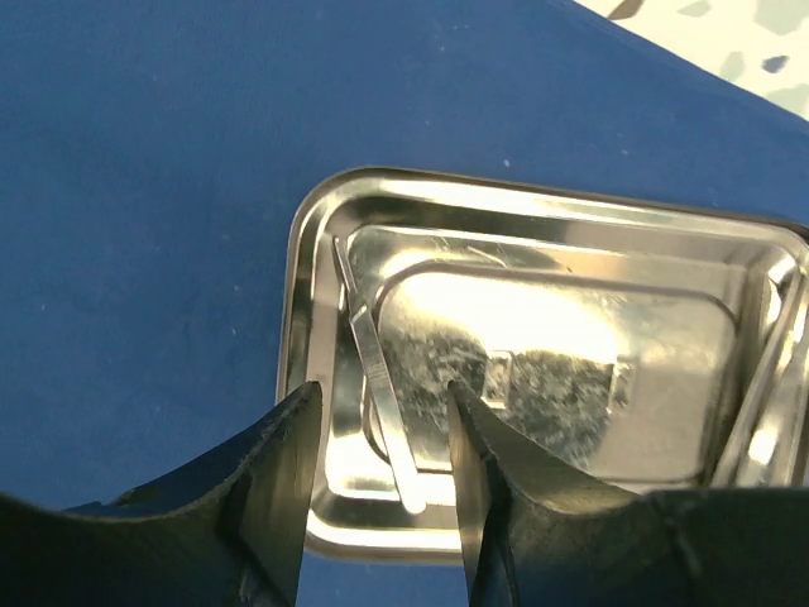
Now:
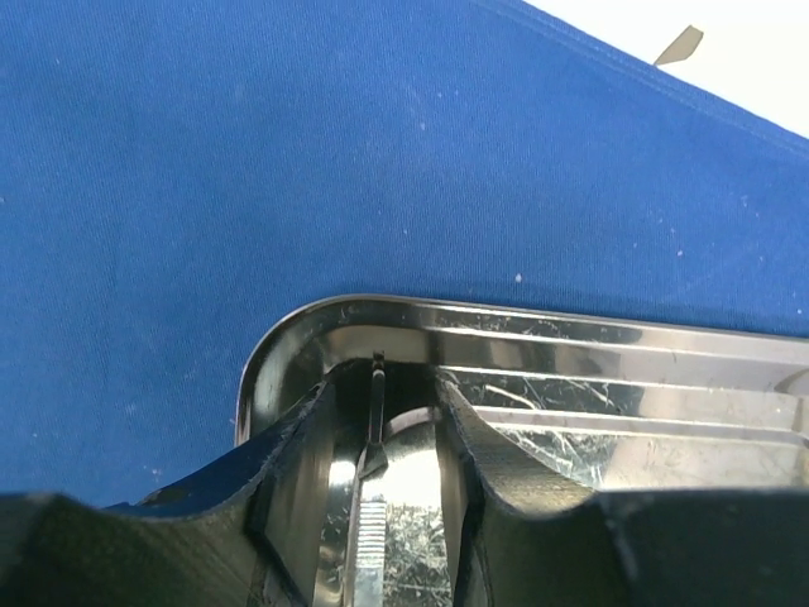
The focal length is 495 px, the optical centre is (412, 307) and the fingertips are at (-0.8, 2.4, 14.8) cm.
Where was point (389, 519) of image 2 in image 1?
[399, 349]
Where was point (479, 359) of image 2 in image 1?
[467, 225]
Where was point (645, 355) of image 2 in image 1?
[586, 226]
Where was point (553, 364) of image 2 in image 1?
[520, 231]
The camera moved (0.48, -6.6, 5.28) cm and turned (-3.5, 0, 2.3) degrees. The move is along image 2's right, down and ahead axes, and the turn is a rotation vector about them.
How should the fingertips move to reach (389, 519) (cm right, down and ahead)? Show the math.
Match in image 1: (399, 349)
Lens distortion: small
Corrected for the turn = (399, 349) rotated by (3.5, 0, -2.3) degrees = (400, 319)
Shift in y = 319 − 519 = -200 px
Pixels from centre = 319 − 307 = 12 px
Depth = (focal length × move down − pixels from centre × move ahead) / shift = (495 × (-6.6) − 12 × 5.28) / (-200) = (-3267 − 63.36) / (-200) = -3330.36 / (-200) = 16.7 cm
Right of the camera = (x − centre x) × depth / focal length = (389 − 412) × 16.7 / 495 = -0.8 cm
Down from the camera = (y − centre y) × depth / focal length = (519 − 307) × 16.7 / 495 = 7.2 cm
From the fingertips = (right, down, depth) − fingertips = (-0.8, 7.2, 16.7) − (-0.8, 2.4, 14.8) = (0.0, 4.8, 1.9) cm
If I closed now, would that point be between the fingertips? no
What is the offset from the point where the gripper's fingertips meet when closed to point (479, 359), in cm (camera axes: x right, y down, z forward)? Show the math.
Match in image 1: (467, 225)
Lens distortion: small
Corrected for the turn = (467, 225) rotated by (3.5, 0, -2.3) degrees = (464, 191)
Shift in y = 191 − 359 = -168 px
Pixels from centre = 191 − 307 = -116 px
Depth = (focal length × move down − pixels from centre × move ahead) / shift = (495 × (-6.6) − (-116) × 5.28) / (-168) = (-3267 − (-612.48)) / (-168) = -2654.52 / (-168) = 15.8 cm
Right of the camera = (x − centre x) × depth / focal length = (479 − 412) × 15.8 / 495 = 2.1 cm
Down from the camera = (y − centre y) × depth / focal length = (359 − 307) × 15.8 / 495 = 1.7 cm
From the fingertips = (right, down, depth) − fingertips = (2.1, 1.7, 15.8) − (-0.8, 2.4, 14.8) = (2.9, -0.7, 1.0) cm
If I closed now, would that point be between the fingertips? maybe
